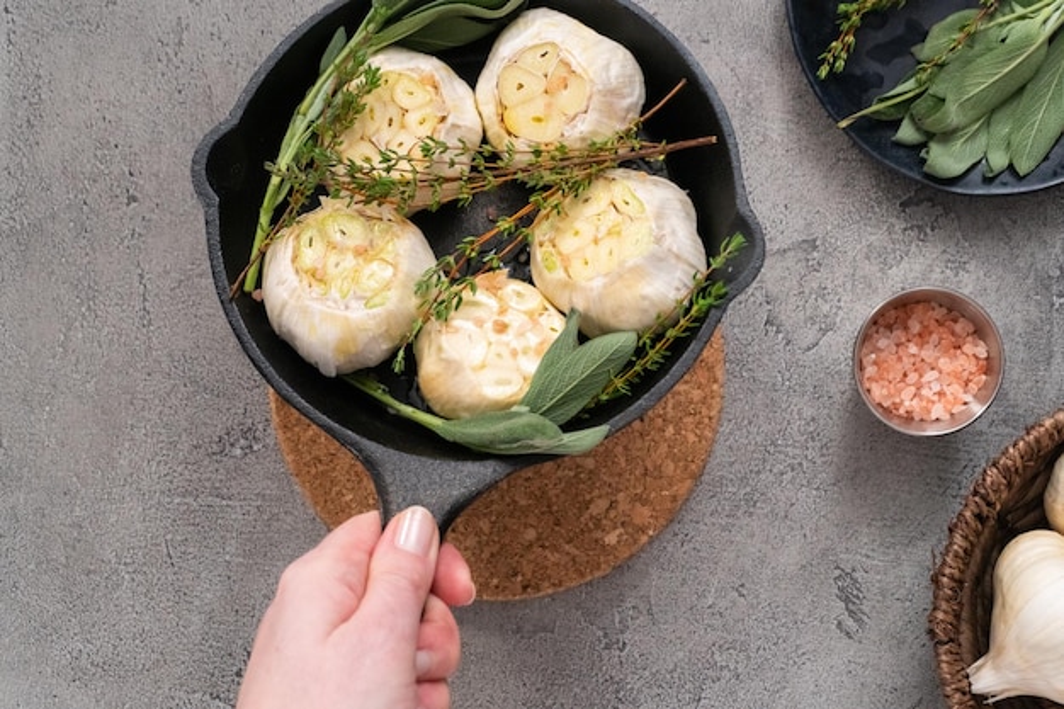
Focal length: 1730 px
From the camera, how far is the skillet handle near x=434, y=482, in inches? 23.7 in
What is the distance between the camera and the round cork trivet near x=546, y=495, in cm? 72.0 cm
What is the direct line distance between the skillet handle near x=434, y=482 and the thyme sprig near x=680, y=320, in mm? 108 mm
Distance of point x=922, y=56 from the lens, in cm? 72.8 cm
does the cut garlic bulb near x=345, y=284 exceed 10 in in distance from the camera Yes
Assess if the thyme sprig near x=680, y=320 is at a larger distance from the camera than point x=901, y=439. No
